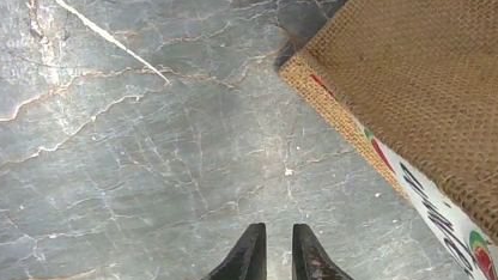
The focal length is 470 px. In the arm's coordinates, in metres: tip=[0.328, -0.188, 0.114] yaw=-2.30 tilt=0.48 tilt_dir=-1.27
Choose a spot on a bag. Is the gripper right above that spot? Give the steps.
Bag: pixel (494, 63)
Spot straight below the gripper: (226, 121)
Offset right in the image ≈ 0.086 m
Offset up in the image ≈ 0.043 m
Image right, in the arm's axes = (cos(yaw), sin(yaw)) = (cos(-2.30), sin(-2.30)) = (-0.666, -0.746)
Image up, in the arm's axes = (-sin(yaw), cos(yaw)) = (0.746, -0.666)
Move = offset right × image right + offset up × image up = 0.086 × (-0.666, -0.746) + 0.043 × (0.746, -0.666) = (-0.025, -0.093) m
Target = tip + move = (0.328, -0.188) + (-0.025, -0.093) = (0.303, -0.281) m
Length of the move = √((-0.025)² + (-0.093)²) = 0.096 m
Lined up (within 0.02 m)? 0.096 ≥ 0.02, so no
